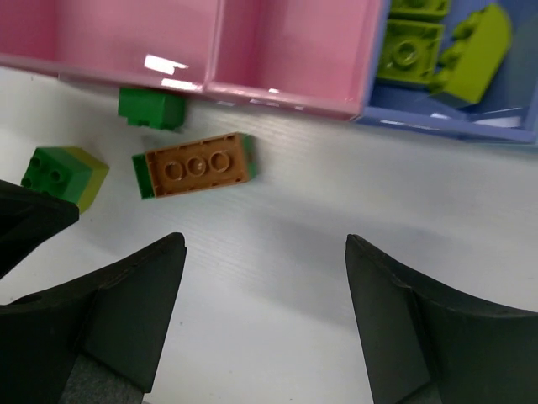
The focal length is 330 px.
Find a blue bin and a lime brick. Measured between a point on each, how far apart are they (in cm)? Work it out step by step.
Blue bin: at (505, 117), depth ≈ 16.1 cm
Lime brick: at (472, 62), depth ≈ 17.4 cm
Difference across the image ≈ 3.3 cm
Depth difference = 17.4 − 16.1 = 1.3 cm
Distance = √(difference across the image² + depth difference²) = √(3.3² + 1.3²) = 3.5 cm
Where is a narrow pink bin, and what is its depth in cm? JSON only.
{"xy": [287, 54], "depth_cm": 21.7}
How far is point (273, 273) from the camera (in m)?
0.25
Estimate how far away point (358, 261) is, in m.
0.13
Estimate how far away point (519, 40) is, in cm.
16.2
